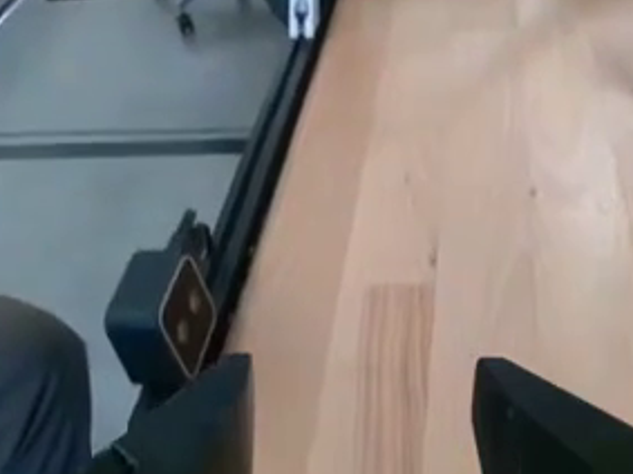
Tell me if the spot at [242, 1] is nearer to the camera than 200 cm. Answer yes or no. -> No
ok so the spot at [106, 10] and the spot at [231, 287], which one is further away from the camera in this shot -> The spot at [106, 10]
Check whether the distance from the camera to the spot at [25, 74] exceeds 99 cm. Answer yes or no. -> Yes
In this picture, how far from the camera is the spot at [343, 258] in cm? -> 37.7 cm
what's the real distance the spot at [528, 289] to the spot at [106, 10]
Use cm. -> 266.8 cm
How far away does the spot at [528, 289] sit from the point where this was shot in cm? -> 34.3 cm
